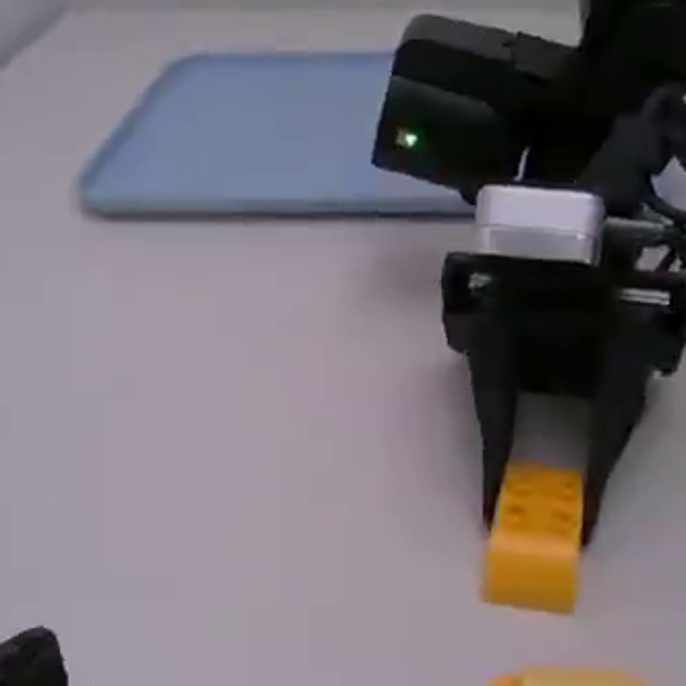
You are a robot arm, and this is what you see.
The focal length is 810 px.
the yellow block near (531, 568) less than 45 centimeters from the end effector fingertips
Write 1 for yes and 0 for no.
1
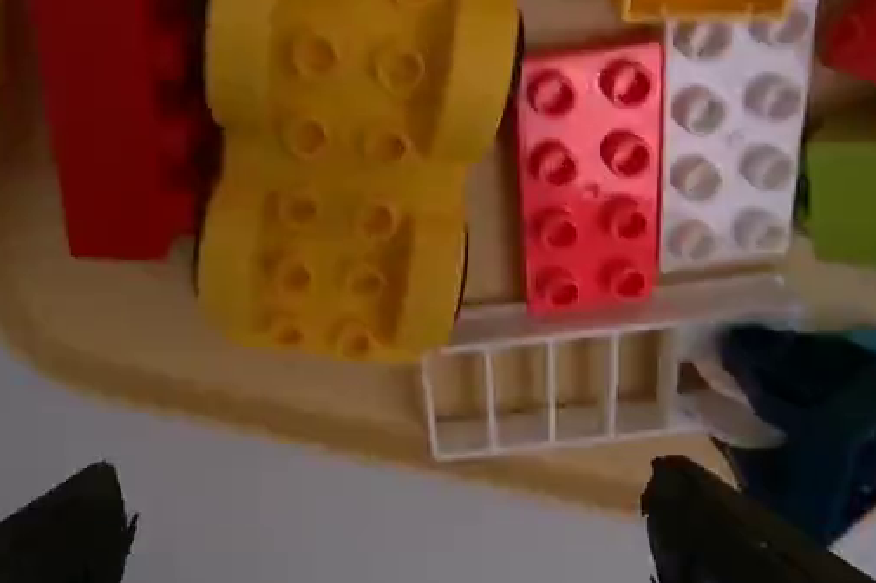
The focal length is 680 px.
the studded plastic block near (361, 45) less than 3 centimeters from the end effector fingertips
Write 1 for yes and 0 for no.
0
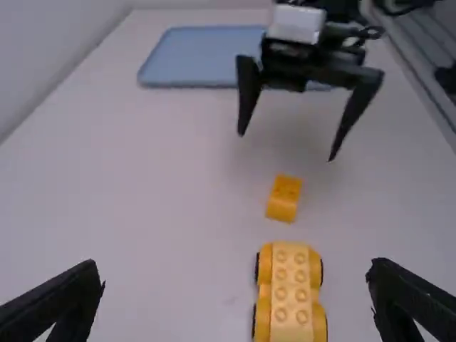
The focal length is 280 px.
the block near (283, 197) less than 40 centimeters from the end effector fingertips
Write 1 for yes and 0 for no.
1
